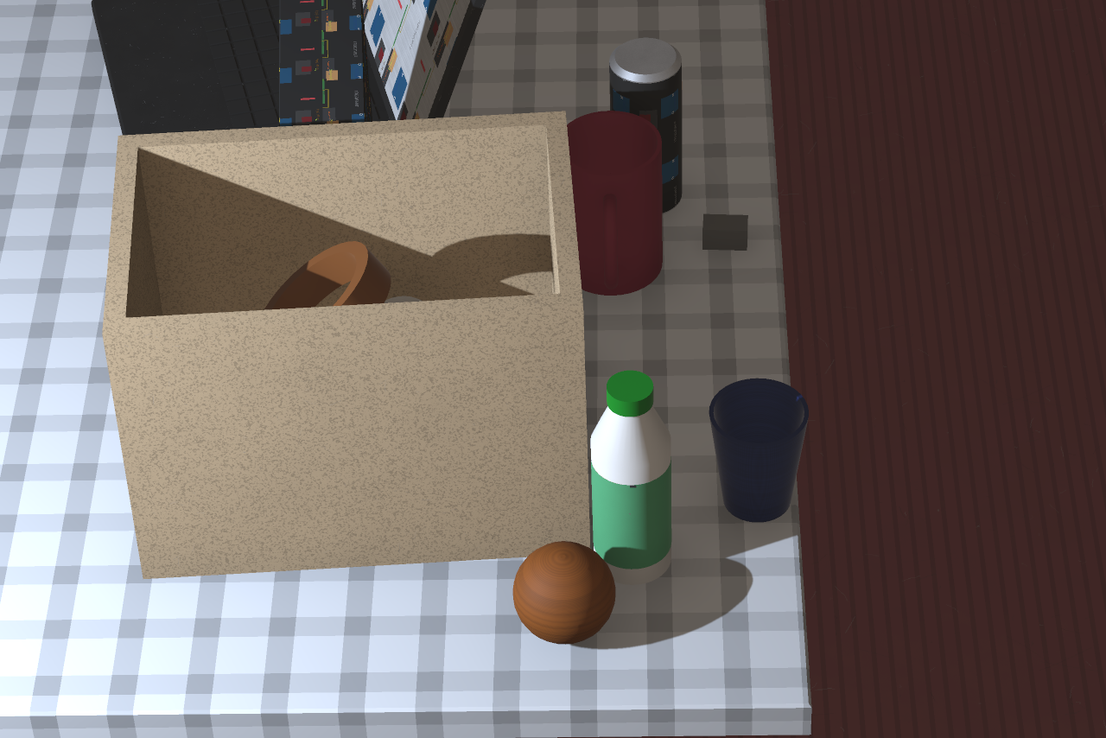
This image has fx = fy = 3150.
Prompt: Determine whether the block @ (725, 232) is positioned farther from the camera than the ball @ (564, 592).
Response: Yes

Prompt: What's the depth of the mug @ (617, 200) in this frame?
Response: ~2.25 m

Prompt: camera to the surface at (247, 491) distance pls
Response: ~2.06 m

